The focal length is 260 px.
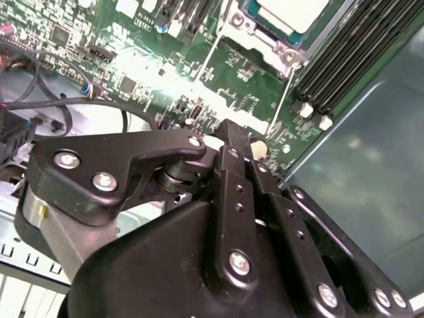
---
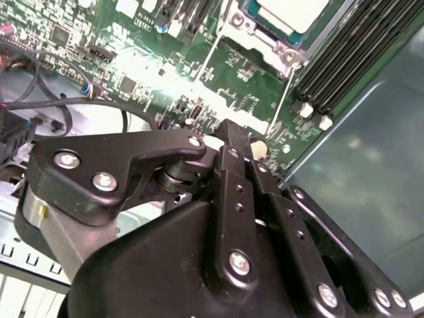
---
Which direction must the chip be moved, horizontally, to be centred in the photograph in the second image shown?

Right

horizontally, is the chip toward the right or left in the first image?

Left

